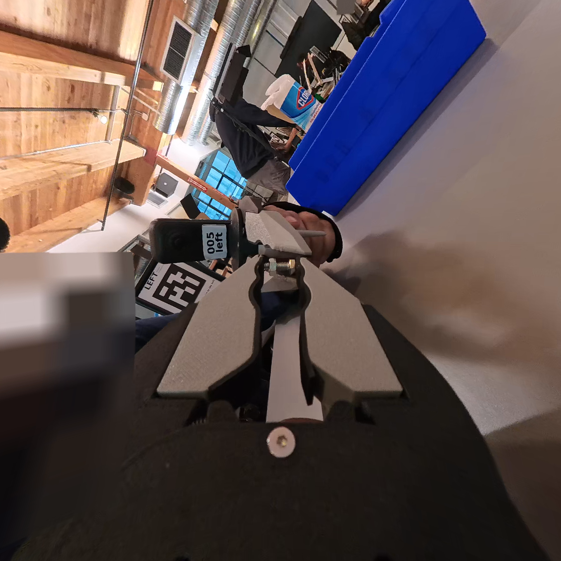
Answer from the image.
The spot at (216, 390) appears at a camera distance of 6.4 cm.
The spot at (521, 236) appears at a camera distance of 13.8 cm.
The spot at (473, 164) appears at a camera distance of 19.7 cm.
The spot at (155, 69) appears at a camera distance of 389.1 cm.
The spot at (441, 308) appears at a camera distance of 15.9 cm.
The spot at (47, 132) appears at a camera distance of 306.5 cm.
